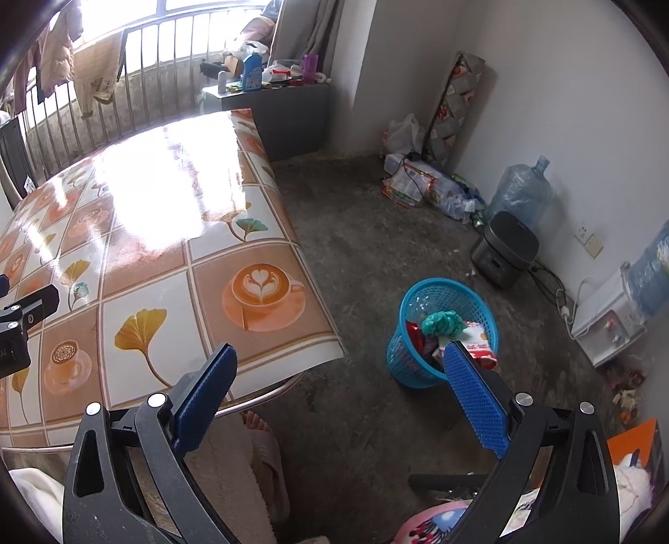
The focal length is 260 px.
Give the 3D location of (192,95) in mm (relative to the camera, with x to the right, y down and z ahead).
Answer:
(-1310, -1574, 1531)

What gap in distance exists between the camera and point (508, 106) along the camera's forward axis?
888 millimetres

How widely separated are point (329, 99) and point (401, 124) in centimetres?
41.3

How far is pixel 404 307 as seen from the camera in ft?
1.65

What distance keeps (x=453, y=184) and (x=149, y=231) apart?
4.160 feet

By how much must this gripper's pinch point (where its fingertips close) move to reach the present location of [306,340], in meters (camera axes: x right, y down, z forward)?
(-0.025, 0.005, 0.032)

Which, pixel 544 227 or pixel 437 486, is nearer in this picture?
pixel 437 486

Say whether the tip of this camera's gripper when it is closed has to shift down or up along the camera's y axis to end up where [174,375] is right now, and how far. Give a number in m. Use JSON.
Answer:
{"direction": "down", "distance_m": 0.026}

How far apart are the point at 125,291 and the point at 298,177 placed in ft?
3.47

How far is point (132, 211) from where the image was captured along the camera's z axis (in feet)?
0.69

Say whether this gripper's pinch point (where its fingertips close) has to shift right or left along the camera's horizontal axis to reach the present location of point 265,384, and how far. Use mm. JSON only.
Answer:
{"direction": "left", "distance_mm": 47}

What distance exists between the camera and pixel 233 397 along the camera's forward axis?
12.9 centimetres

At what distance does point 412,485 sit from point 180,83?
278.6 centimetres

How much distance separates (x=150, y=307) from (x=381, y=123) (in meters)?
1.41

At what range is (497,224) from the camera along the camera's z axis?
0.81 metres

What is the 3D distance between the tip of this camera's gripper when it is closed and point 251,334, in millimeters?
65

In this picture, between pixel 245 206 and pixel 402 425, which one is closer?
pixel 245 206

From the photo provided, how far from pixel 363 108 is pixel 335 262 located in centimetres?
85.9

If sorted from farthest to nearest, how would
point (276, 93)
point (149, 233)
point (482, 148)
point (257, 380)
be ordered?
point (482, 148) → point (276, 93) → point (149, 233) → point (257, 380)

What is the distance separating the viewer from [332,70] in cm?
106.4

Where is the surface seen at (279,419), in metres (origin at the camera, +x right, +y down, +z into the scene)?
(-0.144, 0.327, 0.510)

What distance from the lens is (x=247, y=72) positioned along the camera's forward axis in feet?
2.44

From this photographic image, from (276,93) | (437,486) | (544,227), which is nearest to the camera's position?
(437,486)

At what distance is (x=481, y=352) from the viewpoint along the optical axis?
1.364 feet

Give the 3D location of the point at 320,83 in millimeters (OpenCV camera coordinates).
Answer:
(-109, -955, 1007)

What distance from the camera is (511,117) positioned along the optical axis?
2.985 ft
